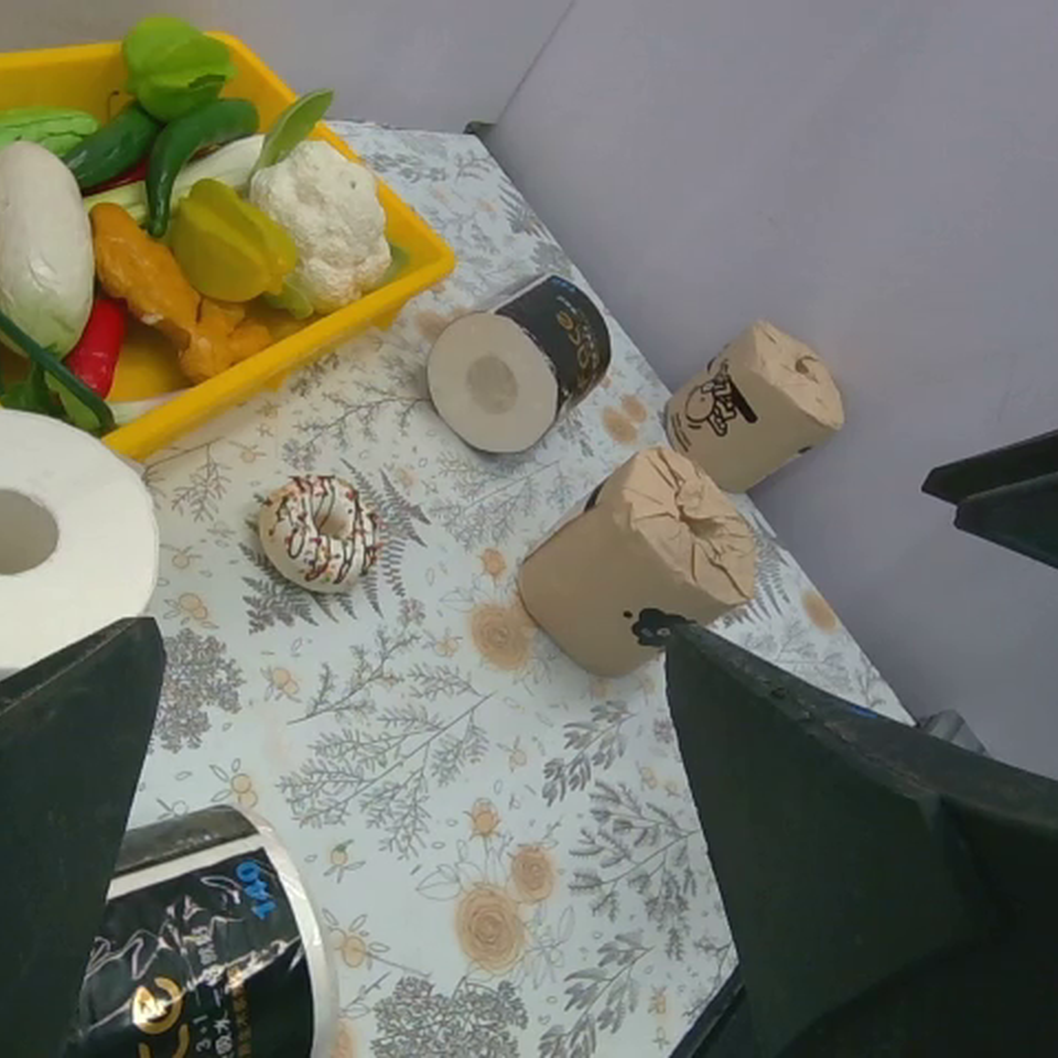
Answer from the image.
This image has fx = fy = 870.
If fog creeps into the image from the top edge, which of the carried roll near x=516, y=362 or the tan-wrapped paper towel roll near x=660, y=549 is swallowed first?
The carried roll
Sweeping a ruler's edge top-to-bottom across the picture, which object does it meet first, the carried roll near x=516, y=362 or the tan-wrapped paper towel roll near x=660, y=549?
The carried roll
